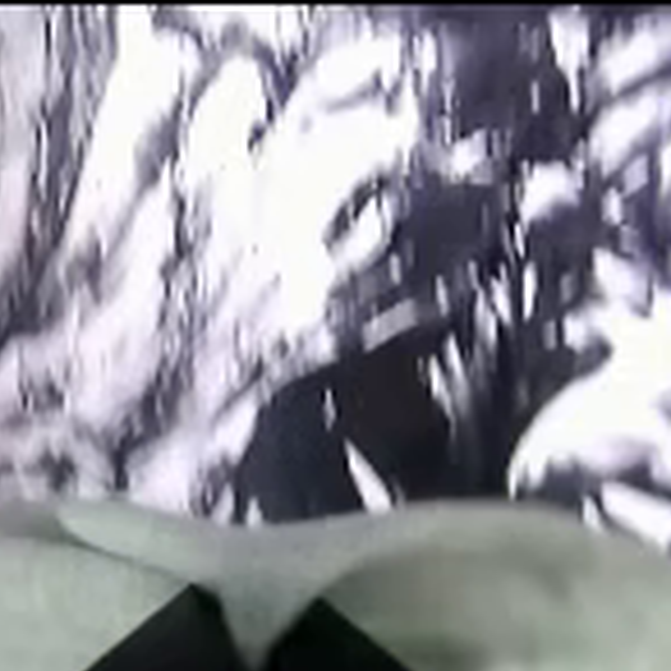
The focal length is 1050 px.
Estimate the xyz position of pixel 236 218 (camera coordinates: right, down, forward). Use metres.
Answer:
(-0.024, -0.029, 0.263)

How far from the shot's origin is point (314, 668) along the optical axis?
0.120 meters

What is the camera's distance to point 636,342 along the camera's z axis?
24.6cm

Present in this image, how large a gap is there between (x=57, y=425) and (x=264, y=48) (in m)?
0.113

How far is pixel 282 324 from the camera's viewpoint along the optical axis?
0.870 feet

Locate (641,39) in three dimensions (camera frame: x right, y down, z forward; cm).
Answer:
(6.3, -6.1, 23.6)

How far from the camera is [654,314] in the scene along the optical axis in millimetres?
244

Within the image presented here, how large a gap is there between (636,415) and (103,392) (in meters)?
0.135

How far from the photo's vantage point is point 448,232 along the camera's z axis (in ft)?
0.827

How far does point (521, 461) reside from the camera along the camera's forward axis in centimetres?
25.6

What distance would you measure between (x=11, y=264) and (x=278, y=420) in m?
0.084

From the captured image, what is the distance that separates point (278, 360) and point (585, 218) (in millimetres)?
79

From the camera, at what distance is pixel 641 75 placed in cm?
23.8

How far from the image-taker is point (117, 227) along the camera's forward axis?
0.890ft

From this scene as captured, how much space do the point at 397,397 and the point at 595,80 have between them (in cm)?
8.2

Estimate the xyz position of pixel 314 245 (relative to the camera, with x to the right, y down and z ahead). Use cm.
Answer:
(-0.5, -2.2, 26.0)

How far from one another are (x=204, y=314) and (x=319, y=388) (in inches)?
1.38

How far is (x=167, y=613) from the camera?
0.136 m
